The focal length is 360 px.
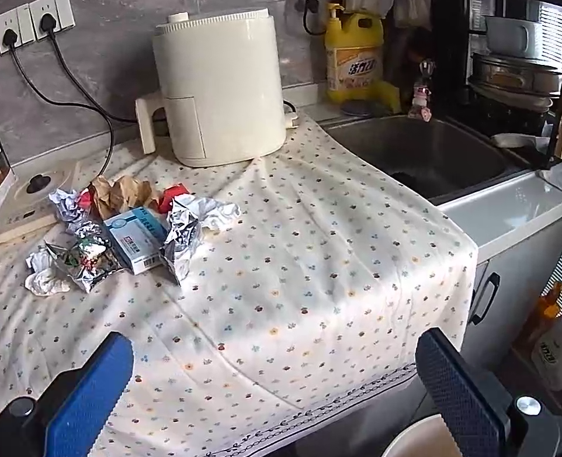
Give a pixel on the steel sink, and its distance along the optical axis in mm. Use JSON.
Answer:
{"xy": [425, 156], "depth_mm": 765}

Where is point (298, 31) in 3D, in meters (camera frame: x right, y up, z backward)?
(0.043, 0.452, -0.737)

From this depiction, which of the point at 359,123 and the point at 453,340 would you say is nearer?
the point at 453,340

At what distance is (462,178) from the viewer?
693 mm

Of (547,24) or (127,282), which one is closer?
(127,282)

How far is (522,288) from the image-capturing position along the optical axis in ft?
1.952

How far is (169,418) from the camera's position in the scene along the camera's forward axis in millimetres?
344

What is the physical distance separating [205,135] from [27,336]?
0.401 metres

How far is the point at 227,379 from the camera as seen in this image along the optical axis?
33.6cm

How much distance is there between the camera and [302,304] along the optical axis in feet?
1.172

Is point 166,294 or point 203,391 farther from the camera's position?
point 166,294

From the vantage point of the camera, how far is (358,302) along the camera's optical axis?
35.7cm

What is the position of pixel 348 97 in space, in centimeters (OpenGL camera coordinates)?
(15.9, 30.5, -79.3)

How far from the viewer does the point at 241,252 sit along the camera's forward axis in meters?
0.429

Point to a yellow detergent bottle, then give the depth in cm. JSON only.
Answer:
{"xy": [355, 60], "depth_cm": 74.3}

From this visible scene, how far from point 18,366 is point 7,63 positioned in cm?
61.6

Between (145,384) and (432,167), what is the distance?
0.720 meters

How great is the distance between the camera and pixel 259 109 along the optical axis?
56.1cm

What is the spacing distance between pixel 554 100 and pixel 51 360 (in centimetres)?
96.4
